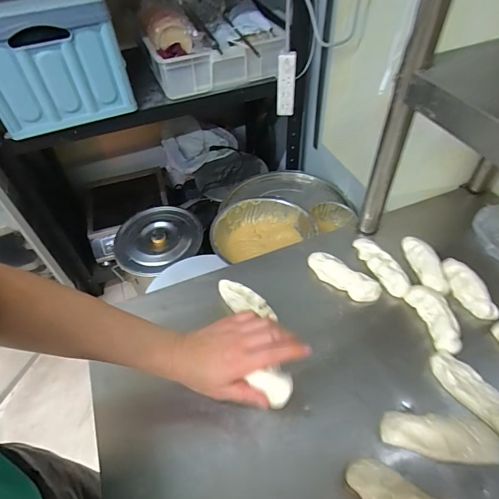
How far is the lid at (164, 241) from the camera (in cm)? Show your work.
Edges: (114, 241), (202, 241)
True size ≈ 32.5 cm
Size in pixels = 202 - 114 = 88 px
Focal length ≈ 350 px
Depth = focal length * true size / size in pixels = 350 * 32.5 / 88 = 129.3 cm
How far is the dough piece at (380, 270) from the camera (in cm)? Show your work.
Edges: (359, 238), (406, 293)
True size ≈ 12.0 cm
Size in pixels = sqrt((406 - 359)^2 + (293 - 238)^2) = 72 px
Depth = focal length * true size / size in pixels = 350 * 12.0 / 72 = 58.3 cm
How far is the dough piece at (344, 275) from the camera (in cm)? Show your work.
Edges: (308, 256), (378, 298)
True size ≈ 13.4 cm
Size in pixels = sqrt((378 - 308)^2 + (298 - 256)^2) = 82 px
Depth = focal length * true size / size in pixels = 350 * 13.4 / 82 = 57.2 cm
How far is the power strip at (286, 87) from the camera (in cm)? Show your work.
Edges: (288, 52), (285, 116)
True size ≈ 21.0 cm
Size in pixels = sqrt((288 - 285)^2 + (116 - 52)^2) = 64 px
Depth = focal length * true size / size in pixels = 350 * 21.0 / 64 = 114.8 cm
